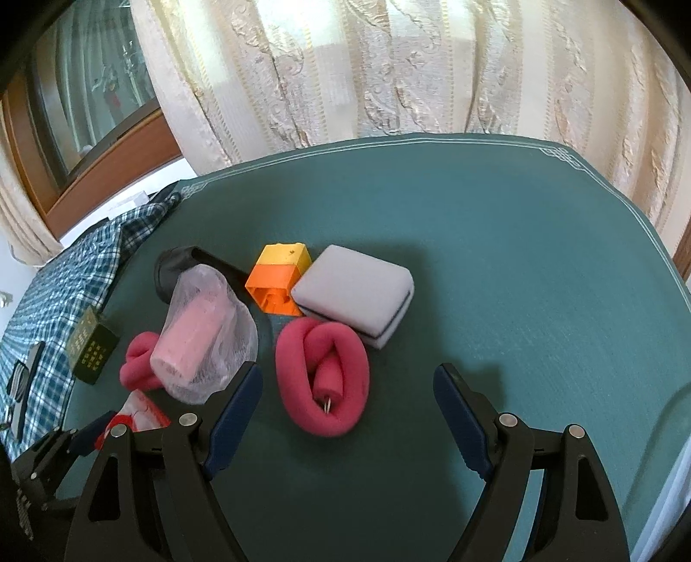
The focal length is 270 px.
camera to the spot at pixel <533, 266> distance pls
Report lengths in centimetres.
about 17.0 cm
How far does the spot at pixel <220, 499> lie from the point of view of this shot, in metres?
about 0.106 m
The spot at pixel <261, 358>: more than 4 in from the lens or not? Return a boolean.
true
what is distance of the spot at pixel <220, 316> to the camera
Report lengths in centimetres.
about 14.6 cm
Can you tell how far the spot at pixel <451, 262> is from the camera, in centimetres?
about 18.8 cm
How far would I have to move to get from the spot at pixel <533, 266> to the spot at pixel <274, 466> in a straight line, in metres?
about 0.223 m
